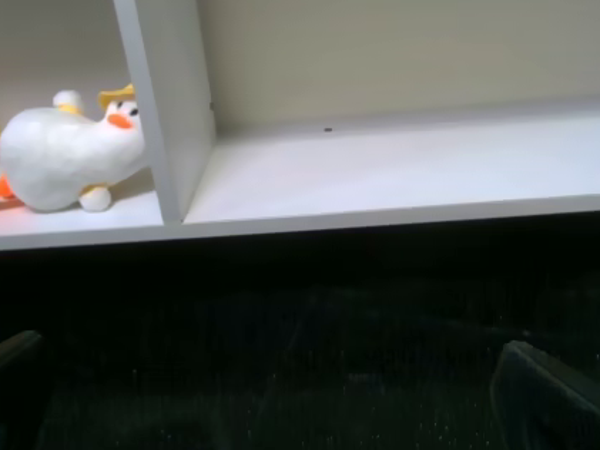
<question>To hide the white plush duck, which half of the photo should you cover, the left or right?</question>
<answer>Left</answer>
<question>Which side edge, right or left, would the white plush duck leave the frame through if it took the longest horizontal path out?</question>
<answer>Right</answer>
